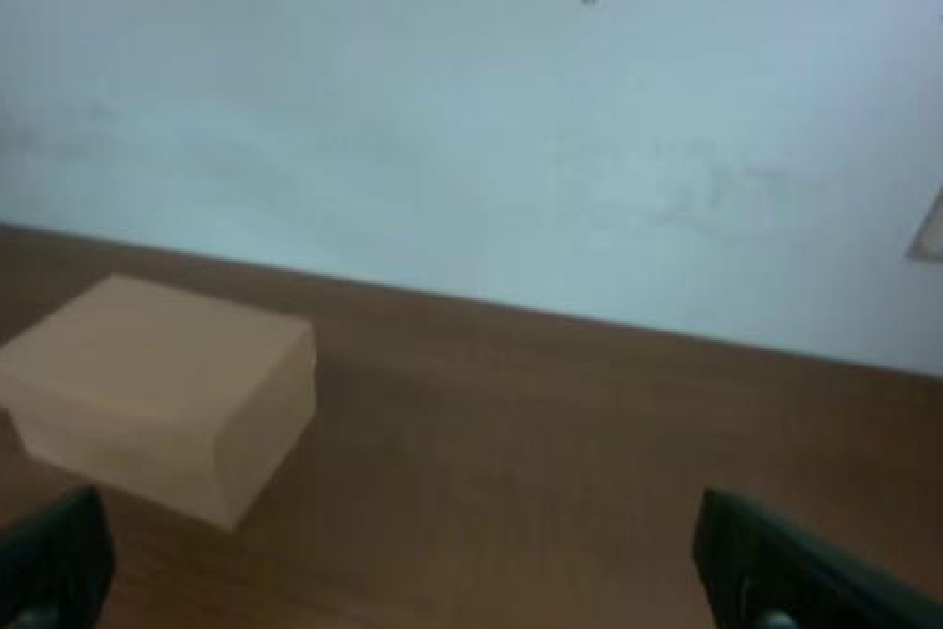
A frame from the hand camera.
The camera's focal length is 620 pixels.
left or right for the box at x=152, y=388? Left
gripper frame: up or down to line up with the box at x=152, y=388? Down
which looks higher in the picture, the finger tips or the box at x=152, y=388 The box at x=152, y=388
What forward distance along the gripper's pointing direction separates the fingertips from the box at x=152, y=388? 280 millimeters
